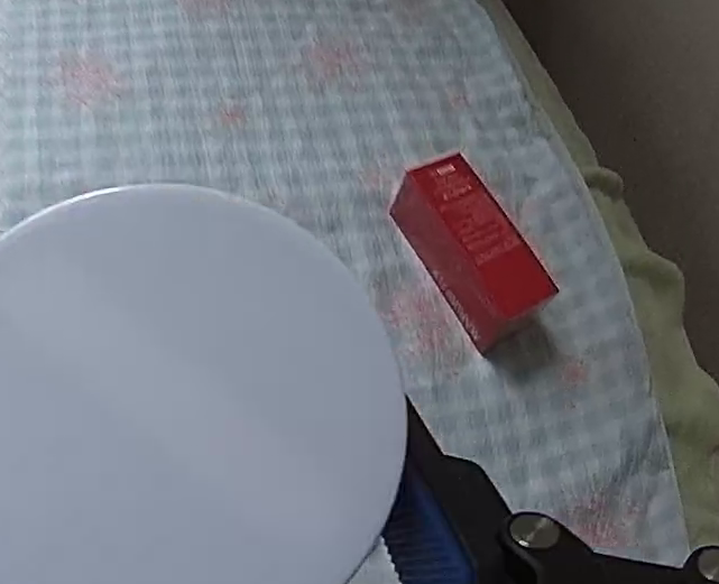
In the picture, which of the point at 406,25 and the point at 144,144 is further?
the point at 406,25

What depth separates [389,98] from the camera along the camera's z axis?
45.8 centimetres

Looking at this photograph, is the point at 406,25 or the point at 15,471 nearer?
the point at 15,471

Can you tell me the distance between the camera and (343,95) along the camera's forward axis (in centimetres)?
45.1

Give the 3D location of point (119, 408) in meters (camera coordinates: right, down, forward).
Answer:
(-0.029, 0.015, 0.082)

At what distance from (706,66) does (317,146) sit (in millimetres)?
388

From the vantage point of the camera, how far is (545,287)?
0.369m

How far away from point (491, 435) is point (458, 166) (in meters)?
0.151

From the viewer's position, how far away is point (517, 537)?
0.086 meters

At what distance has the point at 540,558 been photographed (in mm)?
82

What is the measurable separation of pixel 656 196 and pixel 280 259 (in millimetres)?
641

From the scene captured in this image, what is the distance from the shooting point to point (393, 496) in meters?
0.089

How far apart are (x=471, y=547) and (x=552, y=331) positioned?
332mm

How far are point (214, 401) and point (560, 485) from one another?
1.036 feet

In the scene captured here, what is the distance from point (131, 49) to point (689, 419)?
44.7 centimetres

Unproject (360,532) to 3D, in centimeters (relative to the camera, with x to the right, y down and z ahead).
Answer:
(0.2, 3.1, 8.6)

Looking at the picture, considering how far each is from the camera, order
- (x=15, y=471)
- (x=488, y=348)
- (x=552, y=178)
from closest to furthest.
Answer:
(x=15, y=471), (x=488, y=348), (x=552, y=178)

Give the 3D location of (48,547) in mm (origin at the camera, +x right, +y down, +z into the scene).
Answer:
(-36, 33, 74)

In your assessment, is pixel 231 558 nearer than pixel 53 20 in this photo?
Yes

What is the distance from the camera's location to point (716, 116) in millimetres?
552

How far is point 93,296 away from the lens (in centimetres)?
8.4

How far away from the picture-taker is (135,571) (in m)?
0.077

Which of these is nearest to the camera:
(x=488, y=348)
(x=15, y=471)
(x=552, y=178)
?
(x=15, y=471)
